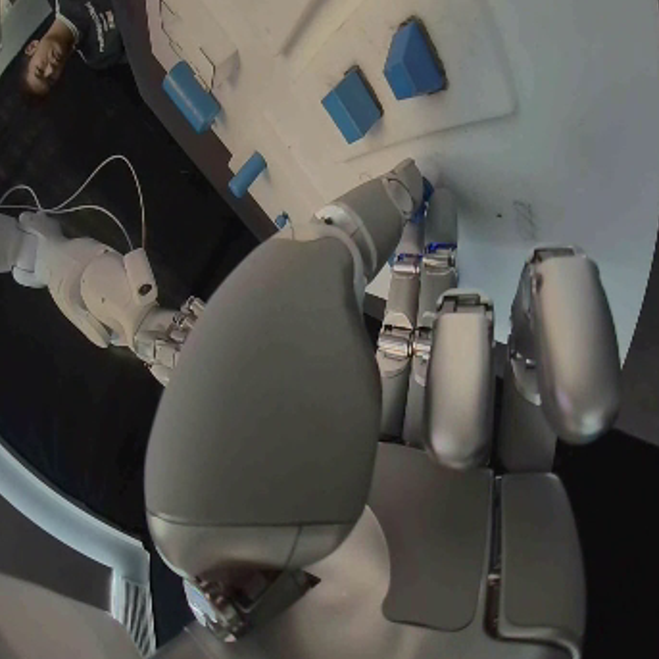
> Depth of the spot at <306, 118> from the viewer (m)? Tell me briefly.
Approximately 0.140 metres.
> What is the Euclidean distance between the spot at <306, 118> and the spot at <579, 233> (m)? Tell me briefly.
Looks like 0.156 metres.
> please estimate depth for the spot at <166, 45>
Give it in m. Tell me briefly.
Looks like 0.183 metres.
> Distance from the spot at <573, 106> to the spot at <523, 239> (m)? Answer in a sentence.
It comes to 0.064 metres.
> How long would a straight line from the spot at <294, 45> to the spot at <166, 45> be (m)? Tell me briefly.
Approximately 0.209 metres.
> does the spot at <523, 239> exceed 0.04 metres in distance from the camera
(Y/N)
Y
